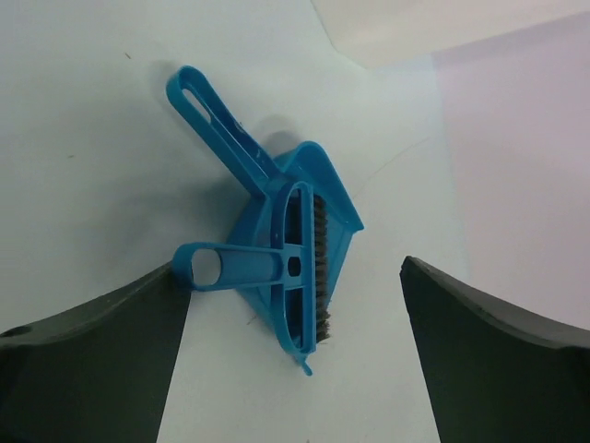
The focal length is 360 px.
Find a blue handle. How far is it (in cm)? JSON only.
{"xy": [244, 157], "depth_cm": 19.3}
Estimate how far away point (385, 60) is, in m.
0.331
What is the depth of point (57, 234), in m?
0.142
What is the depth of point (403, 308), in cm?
36.9
